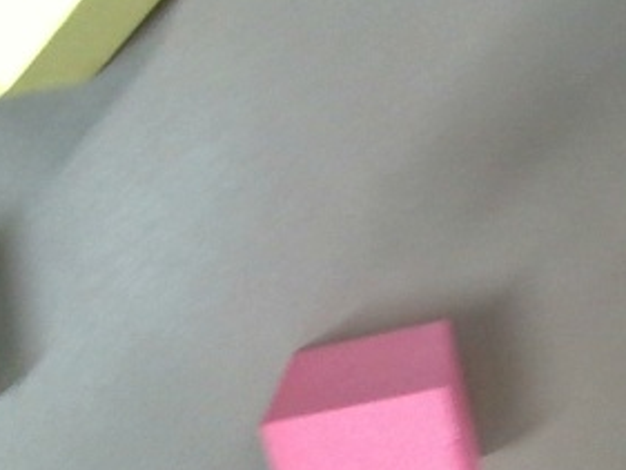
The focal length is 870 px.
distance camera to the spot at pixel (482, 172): 30 centimetres.
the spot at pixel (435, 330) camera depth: 31 centimetres.
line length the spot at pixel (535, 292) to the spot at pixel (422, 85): 8 centimetres.
